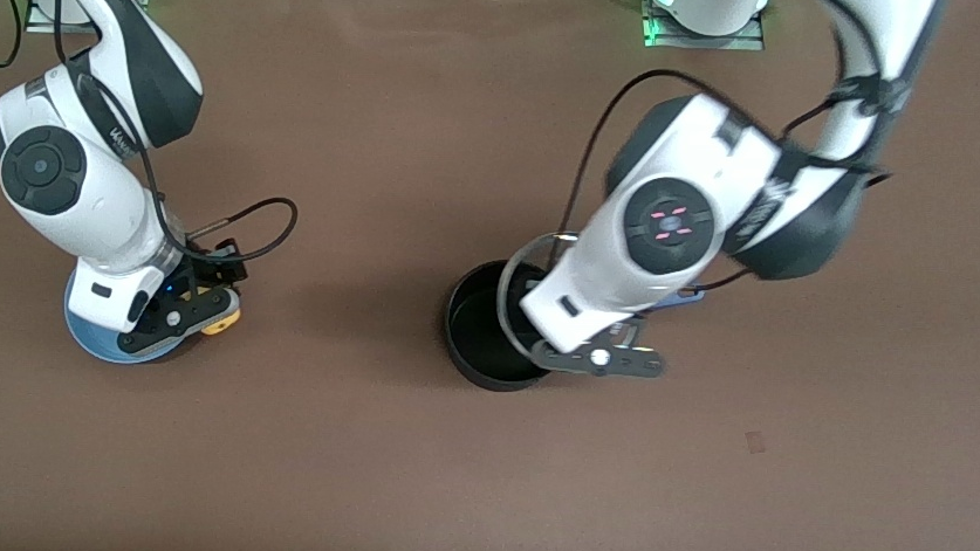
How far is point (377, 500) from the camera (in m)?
1.012
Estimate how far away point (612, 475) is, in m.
1.028
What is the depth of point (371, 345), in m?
1.083
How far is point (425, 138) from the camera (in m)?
1.190
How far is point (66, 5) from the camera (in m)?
1.221
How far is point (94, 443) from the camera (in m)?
1.039
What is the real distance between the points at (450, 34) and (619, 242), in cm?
79.5
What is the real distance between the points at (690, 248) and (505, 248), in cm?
60.0
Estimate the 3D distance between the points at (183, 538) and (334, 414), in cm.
25.3
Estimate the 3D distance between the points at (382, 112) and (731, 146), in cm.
70.7
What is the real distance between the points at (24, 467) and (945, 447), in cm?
125.0
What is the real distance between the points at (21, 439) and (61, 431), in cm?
5.4
